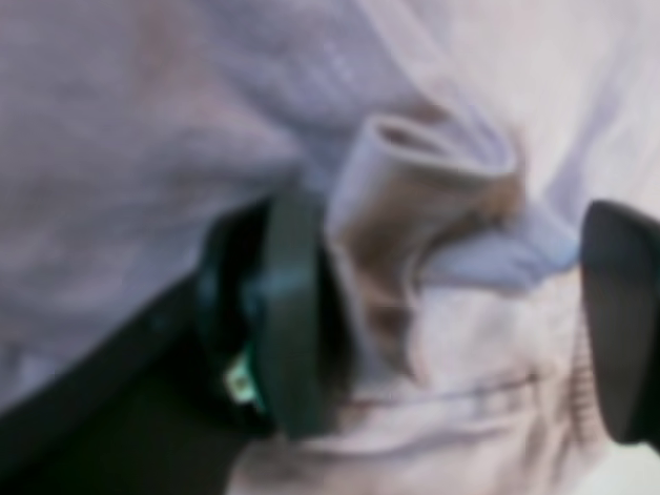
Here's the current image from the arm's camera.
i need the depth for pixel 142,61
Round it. 10 centimeters
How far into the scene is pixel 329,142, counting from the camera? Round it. 11 centimeters
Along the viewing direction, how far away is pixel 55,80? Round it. 10 centimeters
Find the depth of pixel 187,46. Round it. 10 centimeters
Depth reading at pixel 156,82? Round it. 10 centimeters
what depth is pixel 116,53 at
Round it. 10 centimeters
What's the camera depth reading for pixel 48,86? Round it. 10 centimeters
